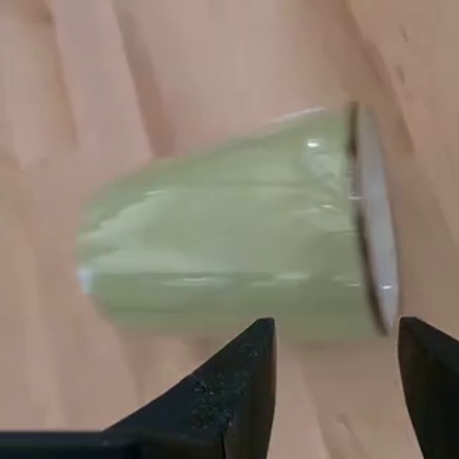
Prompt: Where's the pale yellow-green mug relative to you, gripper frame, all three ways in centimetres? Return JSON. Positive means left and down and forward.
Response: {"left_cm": 3.2, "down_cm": -0.7, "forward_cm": 5.4}

